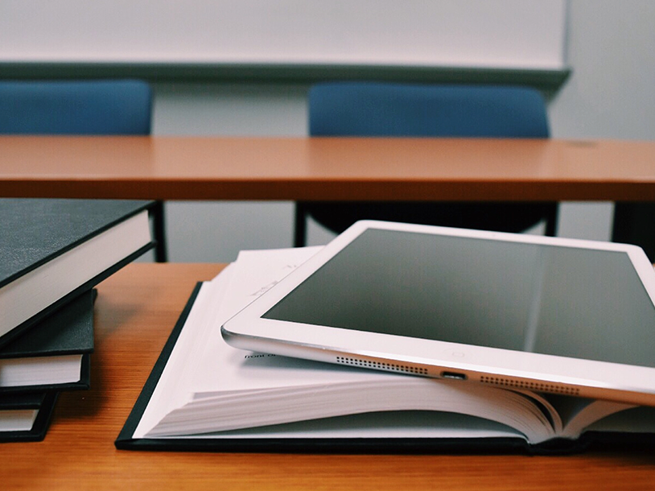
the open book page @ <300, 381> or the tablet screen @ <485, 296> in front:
the open book page
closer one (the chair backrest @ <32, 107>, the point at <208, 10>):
the chair backrest @ <32, 107>
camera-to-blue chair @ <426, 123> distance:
110.4 centimetres
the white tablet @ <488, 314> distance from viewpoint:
27.7 centimetres
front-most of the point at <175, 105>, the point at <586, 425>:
the point at <586, 425>
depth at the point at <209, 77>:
151.5 centimetres
